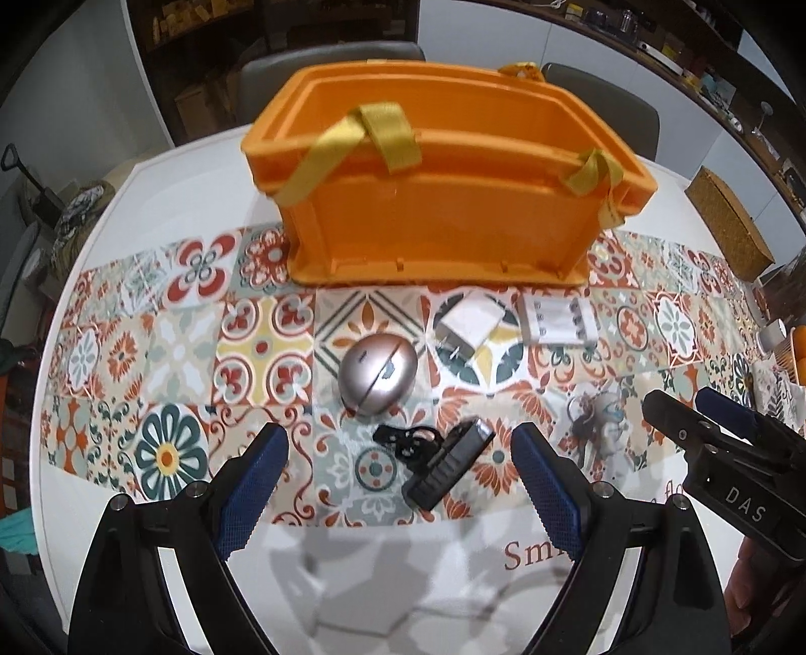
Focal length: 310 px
Give the silver mouse's coordinates in the camera frame, in millimeters, with axes x right, y up, z backward. Answer: (-14, -16, -209)
